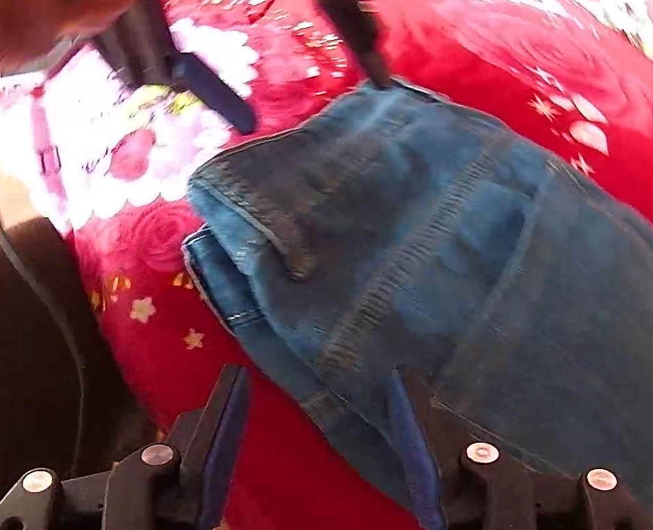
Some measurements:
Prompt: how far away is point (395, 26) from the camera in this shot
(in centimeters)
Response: It's about 34.4 cm away.

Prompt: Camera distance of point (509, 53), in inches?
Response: Maybe 13.6 in.

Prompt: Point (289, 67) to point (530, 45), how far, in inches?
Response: Roughly 10.7 in.

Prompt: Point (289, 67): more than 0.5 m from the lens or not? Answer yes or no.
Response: no

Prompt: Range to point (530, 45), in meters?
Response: Maybe 0.365 m.

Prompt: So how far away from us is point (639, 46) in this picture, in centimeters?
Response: About 44.5 cm from the camera.

